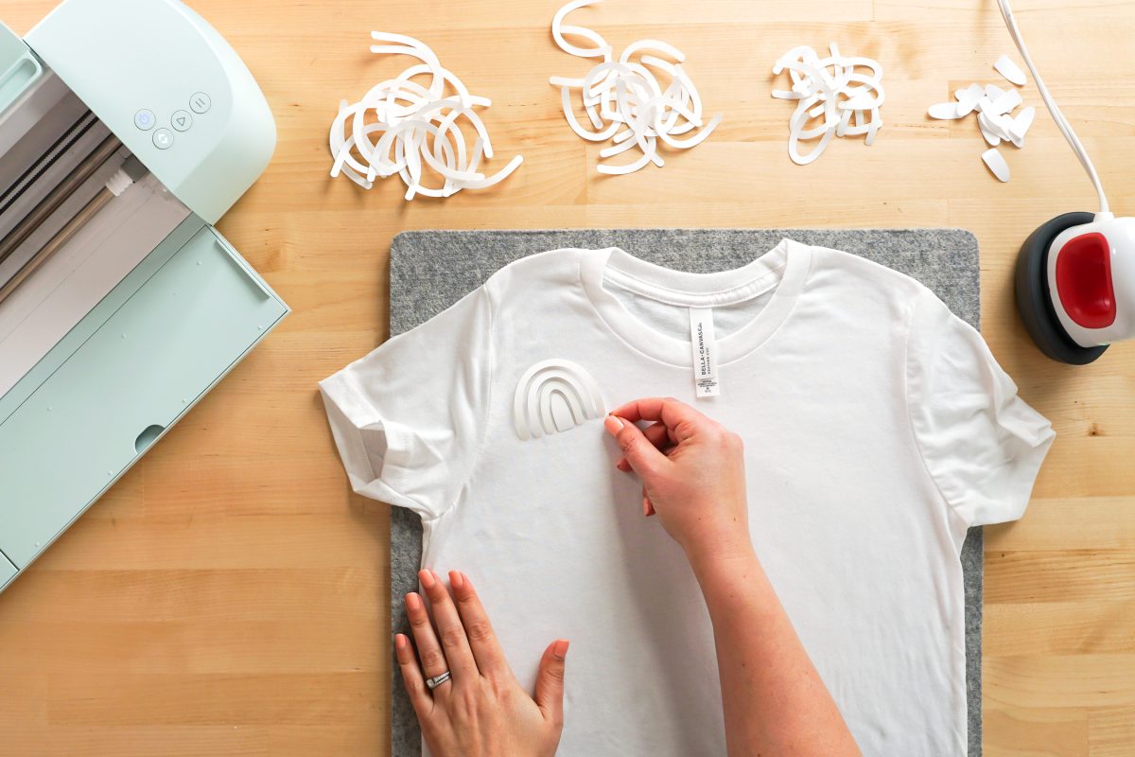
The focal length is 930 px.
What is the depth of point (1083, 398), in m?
0.679
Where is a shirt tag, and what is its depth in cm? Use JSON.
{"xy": [704, 353], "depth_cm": 63.3}
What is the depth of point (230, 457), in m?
0.666
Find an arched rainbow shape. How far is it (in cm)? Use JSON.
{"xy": [547, 394], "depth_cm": 63.3}
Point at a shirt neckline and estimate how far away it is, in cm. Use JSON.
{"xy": [696, 294], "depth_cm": 63.6}
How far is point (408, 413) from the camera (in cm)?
64.0
